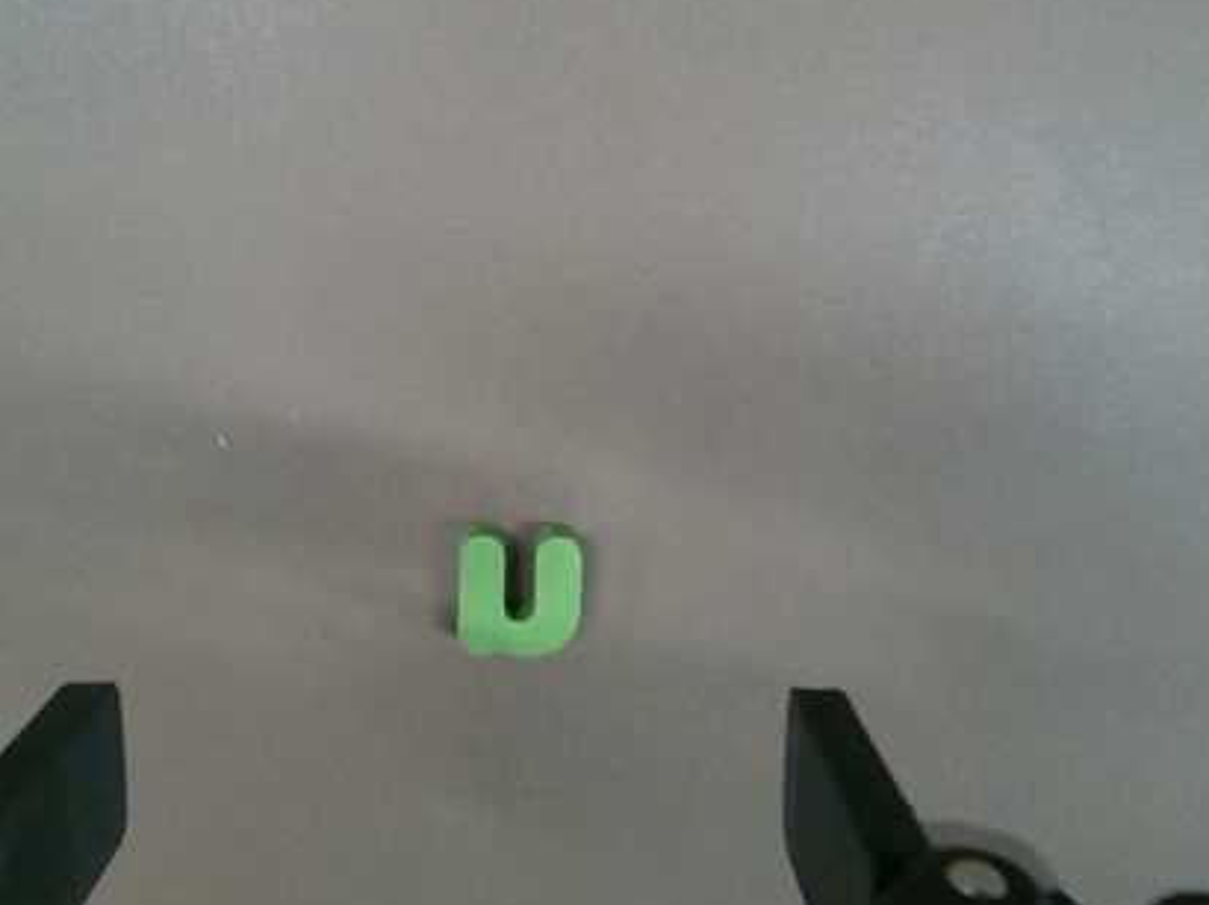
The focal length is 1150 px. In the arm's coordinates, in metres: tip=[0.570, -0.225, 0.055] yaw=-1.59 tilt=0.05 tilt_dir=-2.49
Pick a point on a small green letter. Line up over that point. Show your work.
Small green letter: pixel (532, 626)
Going straight down, the gripper lands at: (463, 612)
Offset right in the picture ≈ 0.013 m
Offset up in the picture ≈ -0.003 m
Picture right, in the arm's axes = (cos(yaw), sin(yaw)) = (cos(-1.59), sin(-1.59)) = (-0.019, -1.000)
Picture up, in the arm's axes = (-sin(yaw), cos(yaw)) = (1.000, -0.019)
Move = offset right × picture right + offset up × picture up = 0.013 × (-0.019, -1.000) + (-0.003) × (1.000, -0.019) = (-0.003, -0.013) m
Goal = tip + move = (0.570, -0.225) + (-0.003, -0.013) = (0.567, -0.238) m
Distance to move = √((-0.003)² + (-0.013)²) = 0.013 m
Lined up already (within 0.02 m)? 0.013 < 0.02, so yes
